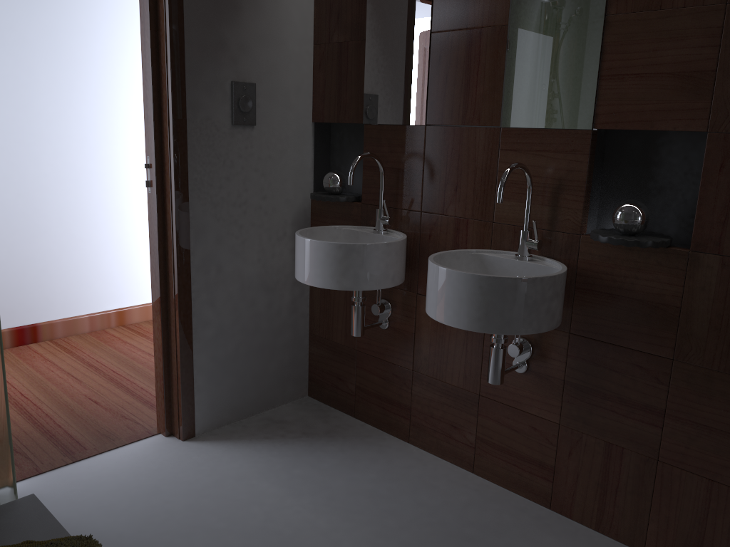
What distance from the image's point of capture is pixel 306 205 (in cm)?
279

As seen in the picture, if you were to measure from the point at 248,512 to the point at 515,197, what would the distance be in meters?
1.37

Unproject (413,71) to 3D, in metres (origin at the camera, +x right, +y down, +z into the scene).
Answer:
(0.18, -0.74, 2.31)

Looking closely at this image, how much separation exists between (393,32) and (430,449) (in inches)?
63.3

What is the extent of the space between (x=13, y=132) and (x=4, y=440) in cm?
253

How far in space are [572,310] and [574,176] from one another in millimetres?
420

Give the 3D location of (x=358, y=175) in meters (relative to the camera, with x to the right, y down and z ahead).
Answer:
(-0.03, -0.42, 2.74)

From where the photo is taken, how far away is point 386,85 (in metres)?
2.41

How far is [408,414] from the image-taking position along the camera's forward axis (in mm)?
2566

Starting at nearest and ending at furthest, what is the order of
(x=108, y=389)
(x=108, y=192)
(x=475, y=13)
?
(x=475, y=13)
(x=108, y=389)
(x=108, y=192)

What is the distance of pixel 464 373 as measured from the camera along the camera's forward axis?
2.34 meters

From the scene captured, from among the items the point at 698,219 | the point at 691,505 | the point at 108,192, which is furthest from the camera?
the point at 108,192

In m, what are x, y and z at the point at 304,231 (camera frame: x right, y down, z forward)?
(-0.23, -0.16, 2.42)

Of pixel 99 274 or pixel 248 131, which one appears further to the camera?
pixel 99 274

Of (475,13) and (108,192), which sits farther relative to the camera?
(108,192)

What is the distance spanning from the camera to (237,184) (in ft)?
8.25

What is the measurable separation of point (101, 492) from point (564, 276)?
1.69m

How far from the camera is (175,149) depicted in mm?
2293

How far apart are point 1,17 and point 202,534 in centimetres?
278

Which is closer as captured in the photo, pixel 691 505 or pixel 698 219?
pixel 698 219

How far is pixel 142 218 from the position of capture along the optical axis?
3.94m

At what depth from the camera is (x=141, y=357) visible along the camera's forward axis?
11.2ft

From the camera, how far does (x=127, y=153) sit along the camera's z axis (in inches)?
149
